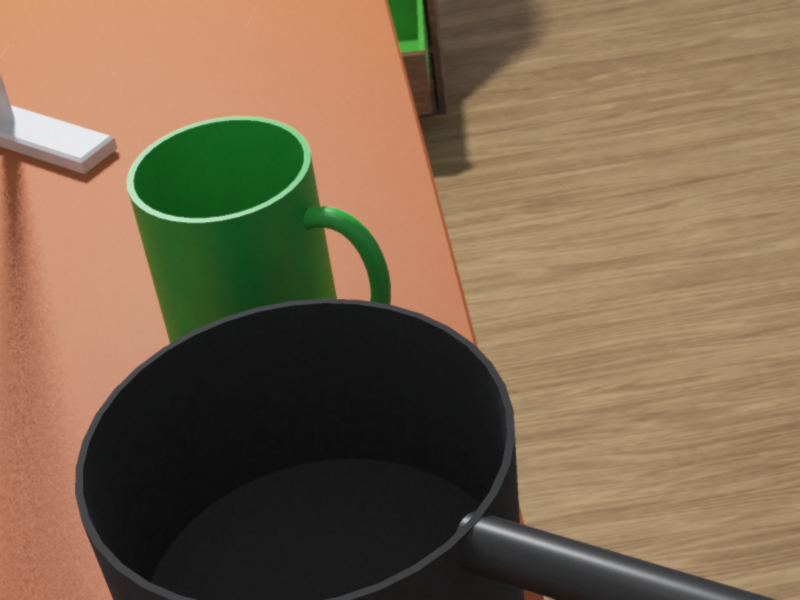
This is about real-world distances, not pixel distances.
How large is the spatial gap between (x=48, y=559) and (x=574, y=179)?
1.819 meters

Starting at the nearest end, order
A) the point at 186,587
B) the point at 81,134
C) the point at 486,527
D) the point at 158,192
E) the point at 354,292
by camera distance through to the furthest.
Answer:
the point at 486,527 < the point at 186,587 < the point at 158,192 < the point at 354,292 < the point at 81,134

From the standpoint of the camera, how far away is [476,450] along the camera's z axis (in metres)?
0.654

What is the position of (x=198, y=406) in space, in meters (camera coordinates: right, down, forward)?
(-0.087, 0.046, 0.663)

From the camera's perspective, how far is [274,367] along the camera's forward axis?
671 mm

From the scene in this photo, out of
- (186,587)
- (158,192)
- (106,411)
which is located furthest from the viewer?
(158,192)

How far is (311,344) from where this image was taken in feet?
2.182

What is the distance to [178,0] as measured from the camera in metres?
1.090

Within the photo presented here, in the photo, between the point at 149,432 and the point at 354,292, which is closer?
the point at 149,432

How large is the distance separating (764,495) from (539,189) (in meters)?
0.722

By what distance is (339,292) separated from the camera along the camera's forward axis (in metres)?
0.809

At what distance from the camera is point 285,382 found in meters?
0.677

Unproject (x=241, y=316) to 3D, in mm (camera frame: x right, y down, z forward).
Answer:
(-67, 7, 650)

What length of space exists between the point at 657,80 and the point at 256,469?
203.9 cm

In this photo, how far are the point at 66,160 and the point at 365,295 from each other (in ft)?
0.770

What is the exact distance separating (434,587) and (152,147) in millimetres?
286

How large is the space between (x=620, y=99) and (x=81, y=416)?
76.71 inches

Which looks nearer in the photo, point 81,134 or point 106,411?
point 106,411

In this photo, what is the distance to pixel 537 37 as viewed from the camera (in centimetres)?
278.1

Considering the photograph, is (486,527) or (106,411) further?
(106,411)

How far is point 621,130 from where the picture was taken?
2.516 meters

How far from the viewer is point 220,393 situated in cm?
66.7

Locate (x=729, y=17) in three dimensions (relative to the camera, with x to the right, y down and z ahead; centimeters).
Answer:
(59.3, -50.9, 275.8)
